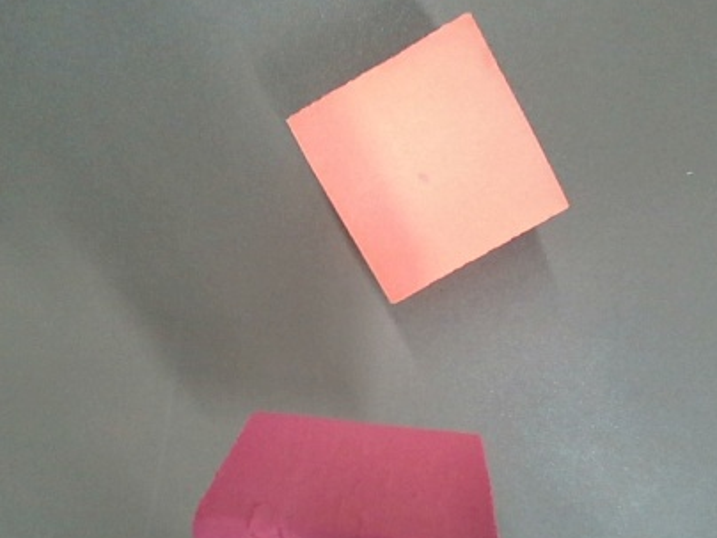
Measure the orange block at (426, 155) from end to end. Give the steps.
Actual size: about 6.0 cm
Edges: (378, 66), (481, 254)
Size in the image = sqrt((481 - 378)^2 + (254 - 66)^2) = 214 px
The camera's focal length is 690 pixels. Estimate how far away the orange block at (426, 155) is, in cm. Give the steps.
Depth = focal length * actual size / size in the image = 690 * 6.0 / 214 = 19.3 cm
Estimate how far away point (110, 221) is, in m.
0.26
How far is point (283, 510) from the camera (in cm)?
13.3
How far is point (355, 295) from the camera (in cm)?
26.4
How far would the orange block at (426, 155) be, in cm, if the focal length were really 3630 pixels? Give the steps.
Depth = focal length * actual size / size in the image = 3630 * 6.0 / 214 = 101.8 cm
